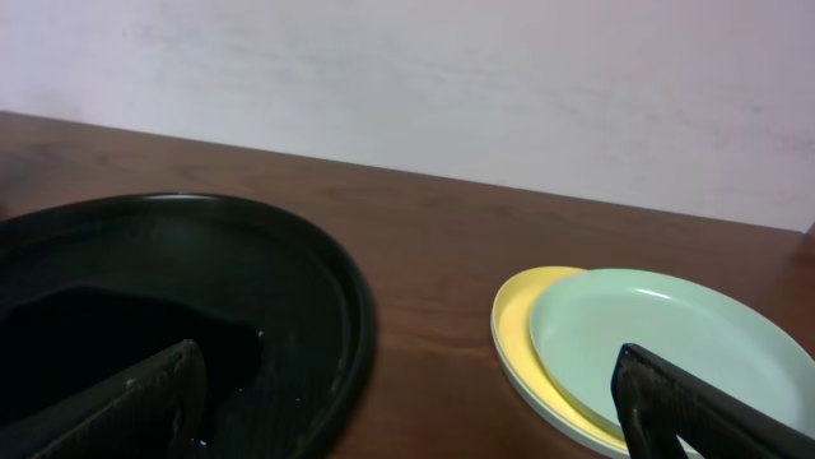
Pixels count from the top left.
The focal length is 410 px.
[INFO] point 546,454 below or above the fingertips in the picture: below
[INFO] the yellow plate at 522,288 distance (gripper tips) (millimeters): 293
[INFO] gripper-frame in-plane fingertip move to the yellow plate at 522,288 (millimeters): right by 104 / down by 131
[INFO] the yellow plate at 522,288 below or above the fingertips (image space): above
